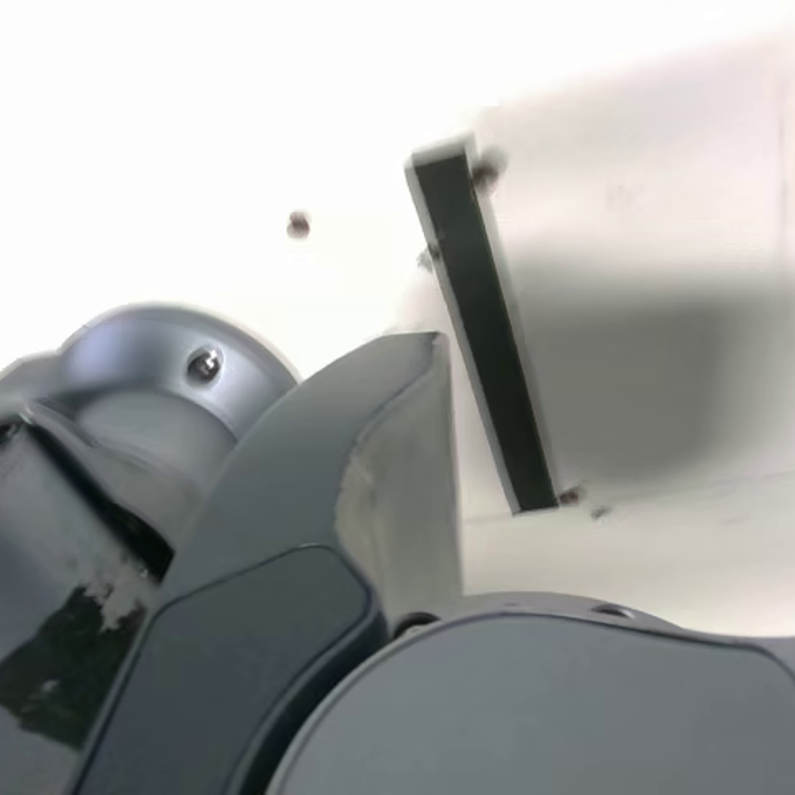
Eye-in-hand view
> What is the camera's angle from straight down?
Approximately 34 degrees.
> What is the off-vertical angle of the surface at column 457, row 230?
Approximately 90 degrees.
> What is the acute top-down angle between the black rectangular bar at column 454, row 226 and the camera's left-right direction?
Approximately 72 degrees.
